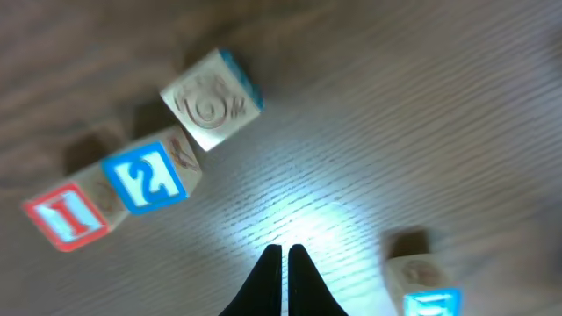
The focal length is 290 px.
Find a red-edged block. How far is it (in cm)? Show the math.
Position in the image: (65, 215)
Endpoints: (49, 193), (86, 243)
Size in the image = √((86 − 49)² + (243 − 193)²) = 62 px
Physical size ≈ 2.9 cm
Distance from the camera = focal length × physical size / size in the image = 290 × 2.9 / 62 = 13.6 cm
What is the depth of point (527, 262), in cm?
18.5
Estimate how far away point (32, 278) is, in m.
0.179
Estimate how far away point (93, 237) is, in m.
0.135
